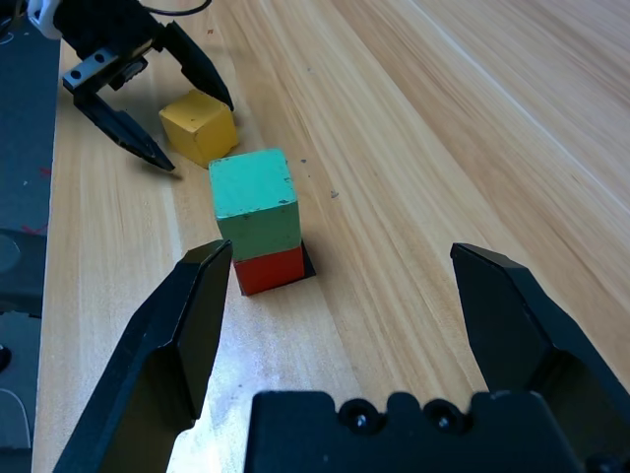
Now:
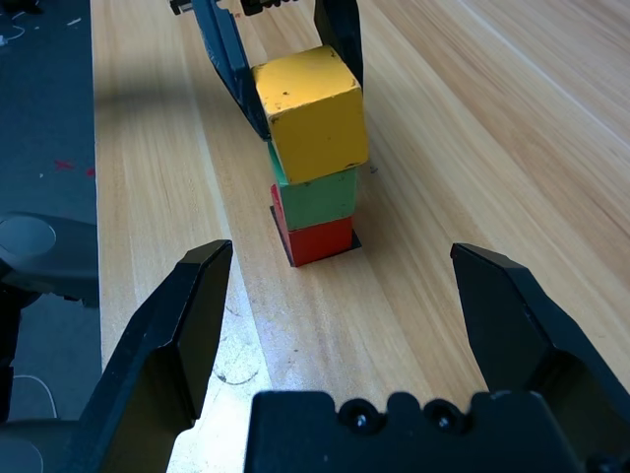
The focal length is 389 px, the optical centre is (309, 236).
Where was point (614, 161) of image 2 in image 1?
[576, 189]
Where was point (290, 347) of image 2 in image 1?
[234, 382]
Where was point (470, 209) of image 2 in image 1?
[428, 237]
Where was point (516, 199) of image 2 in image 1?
[476, 227]
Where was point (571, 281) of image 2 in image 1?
hidden
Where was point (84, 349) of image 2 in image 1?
hidden
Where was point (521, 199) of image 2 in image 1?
[481, 227]
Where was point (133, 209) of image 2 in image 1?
[85, 231]
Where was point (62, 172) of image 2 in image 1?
[46, 181]
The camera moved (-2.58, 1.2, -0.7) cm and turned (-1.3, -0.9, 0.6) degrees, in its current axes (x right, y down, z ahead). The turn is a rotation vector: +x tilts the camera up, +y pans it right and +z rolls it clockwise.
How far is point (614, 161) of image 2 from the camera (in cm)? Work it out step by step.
Same point in image 1: (576, 189)
Lens distortion: small
Corrected for the turn = (576, 189) rotated by (1.3, 0.9, -0.6) degrees = (585, 177)
Disparity in x = 585 - 614 = -29 px
Pixels from centre = 585 - 309 = 276 px
Depth = (focal length * move right - pixels from centre * move ahead) / disparity = (389 * (-2.58) - 276 * (-0.7)) / (-29) = (-1003.62 - (-193.2)) / (-29) = -810.42 / (-29) = 27.9 cm
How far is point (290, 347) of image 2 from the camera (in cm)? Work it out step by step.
Same point in image 1: (234, 382)
Lens distortion: small
Corrected for the turn = (234, 382) rotated by (1.3, 0.9, -0.6) degrees = (242, 372)
Disparity in x = 242 - 290 = -48 px
Pixels from centre = 242 - 309 = -67 px
Depth = (focal length * move right - pixels from centre * move ahead) / disparity = (389 * (-2.58) - (-67) * (-0.7)) / (-48) = (-1003.62 - 46.9) / (-48) = -1050.52 / (-48) = 21.9 cm
